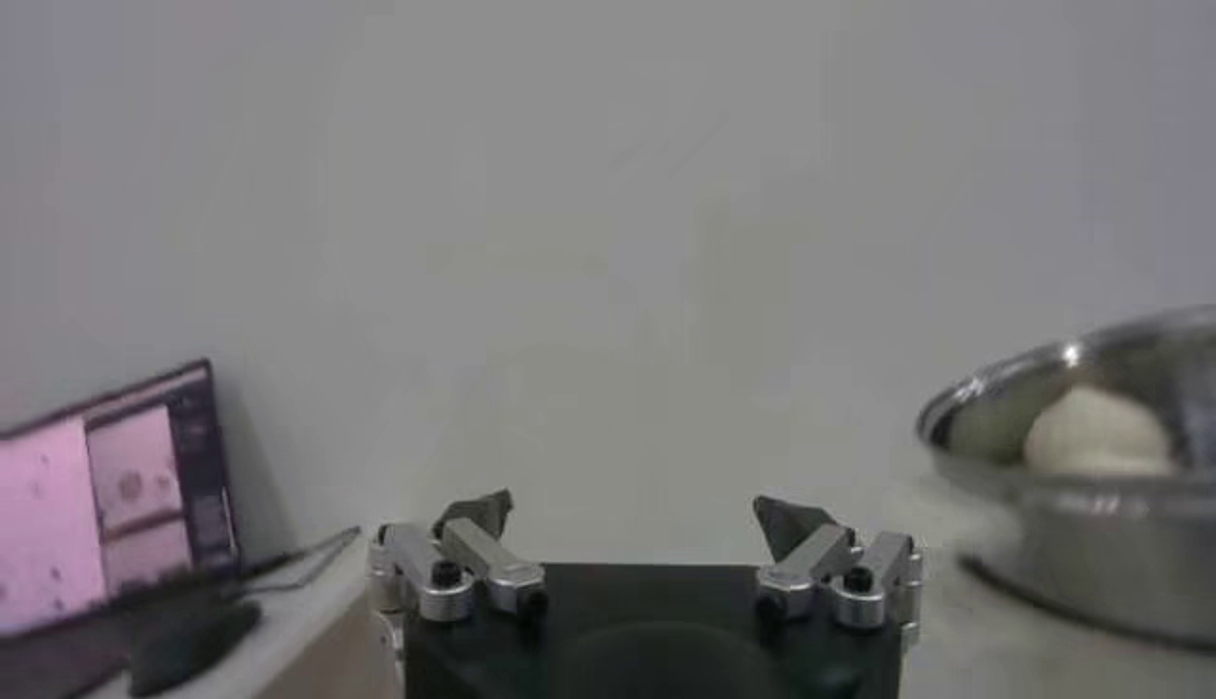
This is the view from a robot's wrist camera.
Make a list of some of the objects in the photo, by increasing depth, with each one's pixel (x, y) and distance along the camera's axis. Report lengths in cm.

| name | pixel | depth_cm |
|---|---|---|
| metal bowl | [1127, 555] | 25.5 |
| black computer mouse | [192, 644] | 45.3 |
| laptop | [116, 502] | 70.8 |

